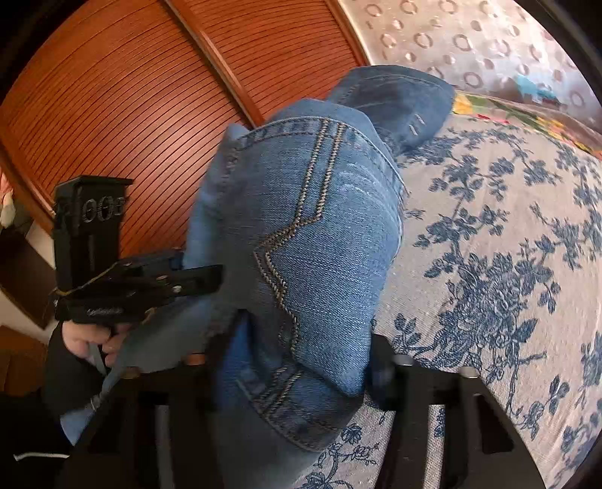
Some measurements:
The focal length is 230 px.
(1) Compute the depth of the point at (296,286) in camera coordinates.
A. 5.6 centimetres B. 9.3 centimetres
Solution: B
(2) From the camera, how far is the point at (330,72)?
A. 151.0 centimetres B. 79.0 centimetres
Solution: B
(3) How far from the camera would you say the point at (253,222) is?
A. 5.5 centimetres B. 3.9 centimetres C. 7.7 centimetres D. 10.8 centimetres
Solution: D
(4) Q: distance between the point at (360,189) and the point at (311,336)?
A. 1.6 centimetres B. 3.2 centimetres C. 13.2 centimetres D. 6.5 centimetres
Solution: D
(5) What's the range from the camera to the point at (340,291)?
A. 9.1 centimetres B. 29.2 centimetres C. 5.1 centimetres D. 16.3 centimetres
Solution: A
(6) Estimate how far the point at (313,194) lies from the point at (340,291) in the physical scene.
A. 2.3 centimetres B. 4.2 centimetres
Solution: B
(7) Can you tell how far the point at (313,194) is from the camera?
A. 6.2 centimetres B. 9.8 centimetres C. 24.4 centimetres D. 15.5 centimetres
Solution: B
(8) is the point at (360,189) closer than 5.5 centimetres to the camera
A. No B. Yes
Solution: A
